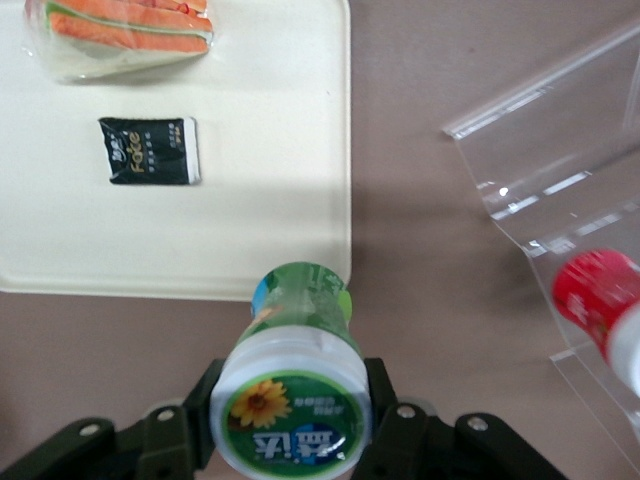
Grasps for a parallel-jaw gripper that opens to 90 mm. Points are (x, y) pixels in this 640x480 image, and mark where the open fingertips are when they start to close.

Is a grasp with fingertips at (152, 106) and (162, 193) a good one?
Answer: Yes

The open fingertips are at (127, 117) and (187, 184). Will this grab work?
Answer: No

